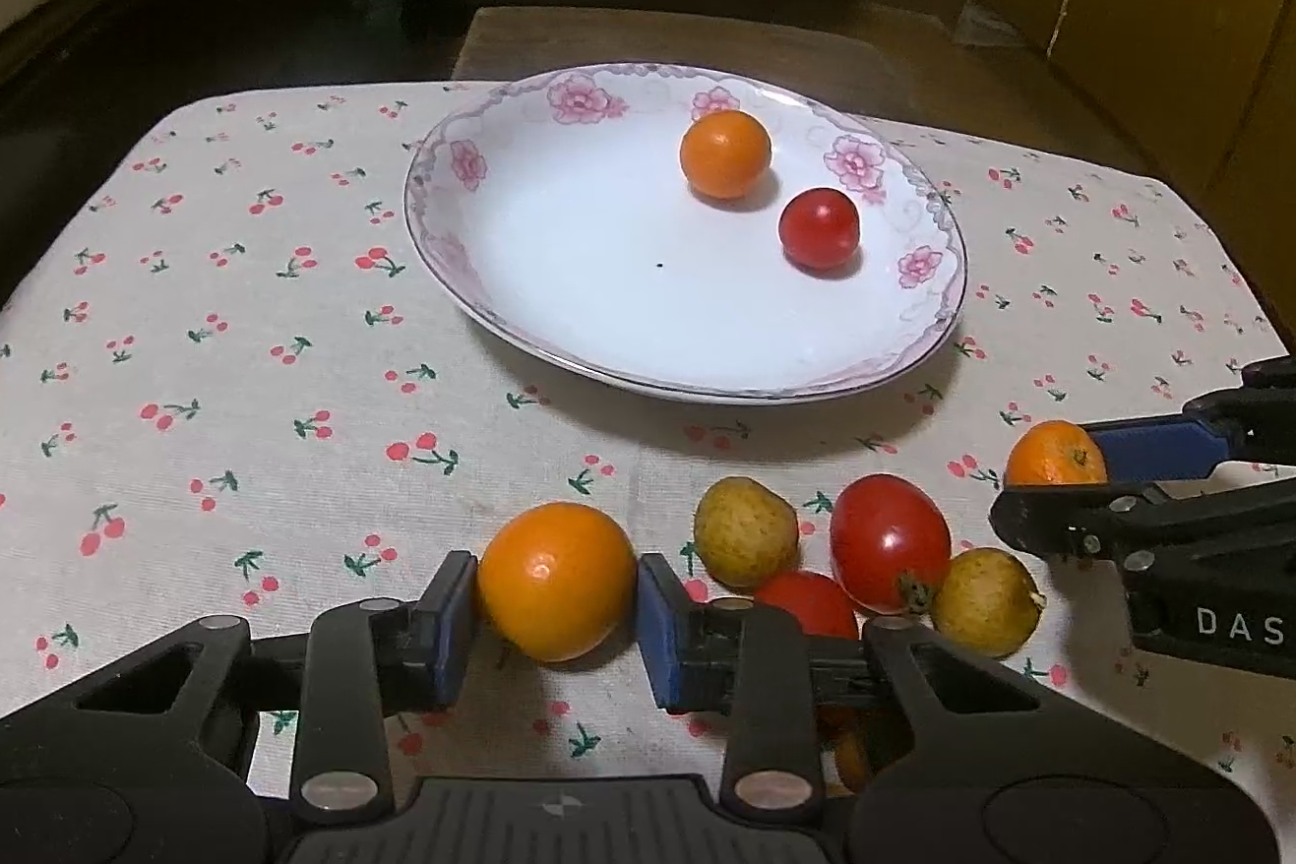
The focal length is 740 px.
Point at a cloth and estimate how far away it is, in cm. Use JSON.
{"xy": [231, 401], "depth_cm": 20.3}
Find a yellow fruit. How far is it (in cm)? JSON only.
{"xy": [746, 529], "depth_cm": 16.0}
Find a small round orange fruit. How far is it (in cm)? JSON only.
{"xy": [1057, 449], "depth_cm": 17.5}
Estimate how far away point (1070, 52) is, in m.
0.815
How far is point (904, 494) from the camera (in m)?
0.161
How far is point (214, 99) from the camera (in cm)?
33.5
